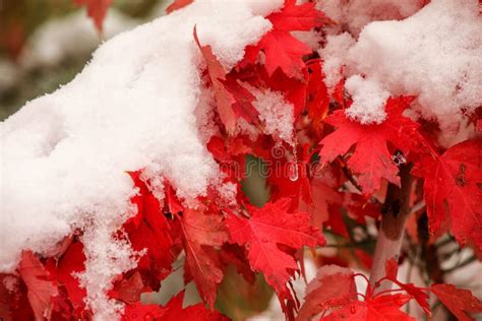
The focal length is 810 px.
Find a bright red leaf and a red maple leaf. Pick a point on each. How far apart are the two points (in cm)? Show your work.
Bright red leaf: pixel (227, 91), depth ~ 61.8 cm
Red maple leaf: pixel (149, 235), depth ~ 60.1 cm
Offset in the image plane ~ 12.2 cm
Depth offset = 61.8 - 60.1 = 1.7 cm
Distance = sqrt(offset in the image plane**2 + depth offset**2) = sqrt(12.2**2 + 1.7**2) = 12.3 cm
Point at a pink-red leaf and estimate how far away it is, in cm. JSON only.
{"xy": [272, 237], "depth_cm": 60.7}
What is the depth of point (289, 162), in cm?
66.3
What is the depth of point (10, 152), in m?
0.594
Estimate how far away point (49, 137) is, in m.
0.614
